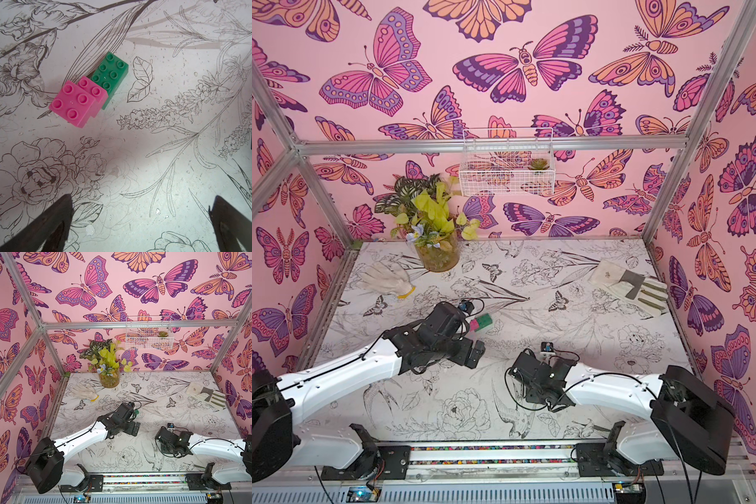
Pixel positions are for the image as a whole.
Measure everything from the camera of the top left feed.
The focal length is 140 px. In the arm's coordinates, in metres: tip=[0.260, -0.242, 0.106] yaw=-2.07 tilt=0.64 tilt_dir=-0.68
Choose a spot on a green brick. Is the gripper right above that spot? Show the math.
Green brick: pixel (111, 72)
Where the gripper would land: (133, 175)
Error right in the picture: about -0.030 m
Error up in the picture: about 0.122 m
Picture right, in the arm's axes = (cos(yaw), sin(yaw)) = (cos(-2.07), sin(-2.07)) = (-0.479, -0.878)
Picture up, in the arm's axes = (-sin(yaw), cos(yaw)) = (0.878, -0.479)
Move = error right * picture right + error up * picture up = -0.030 * (-0.479, -0.878) + 0.122 * (0.878, -0.479) = (0.121, -0.032) m
Target = tip + move = (0.260, -0.242) + (0.121, -0.032) = (0.381, -0.274) m
Length of the move = sqrt(0.121^2 + (-0.032)^2) = 0.125 m
Lined up (within 0.02 m)? 0.125 >= 0.02, so no
